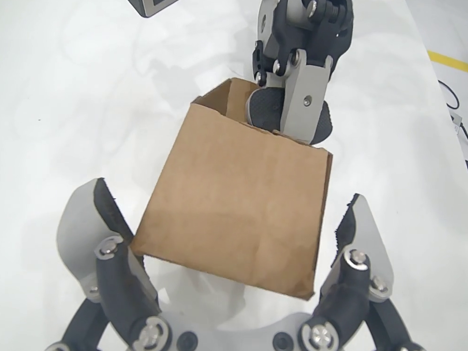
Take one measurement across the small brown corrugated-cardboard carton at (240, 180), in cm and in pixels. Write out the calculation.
True size: about 8.3 cm
Opposite edges: (166, 160), (323, 204)
Size in pixels = sqrt((323 - 166)^2 + (204 - 160)^2) = 163 px
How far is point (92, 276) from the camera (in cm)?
7.9
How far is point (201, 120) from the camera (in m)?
0.120
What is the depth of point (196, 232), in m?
0.098
